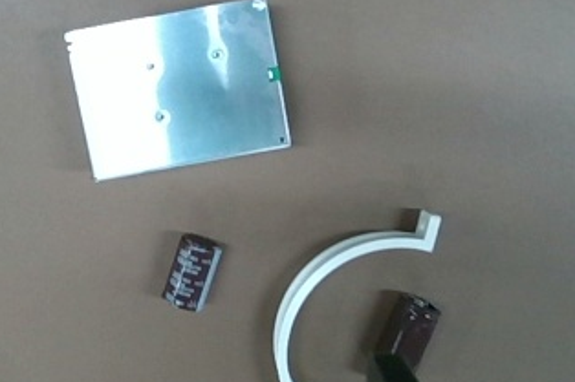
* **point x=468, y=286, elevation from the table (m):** 0.000
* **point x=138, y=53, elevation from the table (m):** 0.038
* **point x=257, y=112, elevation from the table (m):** 0.038
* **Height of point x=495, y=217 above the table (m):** 0.000
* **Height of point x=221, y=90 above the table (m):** 0.037
